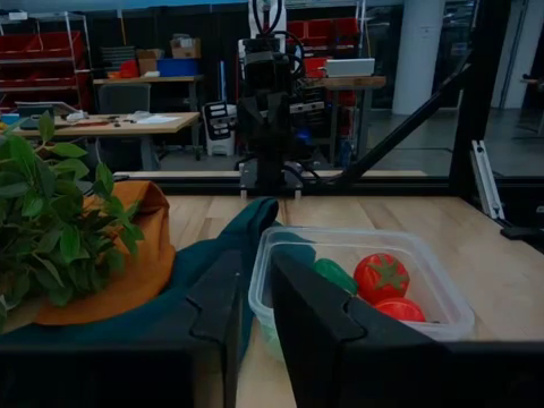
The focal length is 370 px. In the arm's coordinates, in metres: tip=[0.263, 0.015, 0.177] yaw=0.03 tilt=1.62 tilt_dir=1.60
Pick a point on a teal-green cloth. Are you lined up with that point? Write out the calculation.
Teal-green cloth: pixel (119, 329)
Spot straight below the gripper: below the image
Error right in the image ≈ -0.110 m
Error up in the image ≈ 0.200 m
Image right, in the arm's axes = (cos(yaw), sin(yaw)) = (cos(0.03), sin(0.03)) = (1.000, 0.030)
Image up, in the arm's axes = (-sin(yaw), cos(yaw)) = (-0.030, 1.000)
Move = error right · image right + error up · image up = -0.110 · (1.000, 0.030) + 0.200 · (-0.030, 1.000) = (-0.116, 0.197) m
Target = tip + move = (0.263, 0.015) + (-0.116, 0.197) = (0.147, 0.212) m
Length of the move = √((-0.116)² + 0.197²) = 0.229 m
Lined up (within 0.02 m)? 0.229 ≥ 0.02, so no
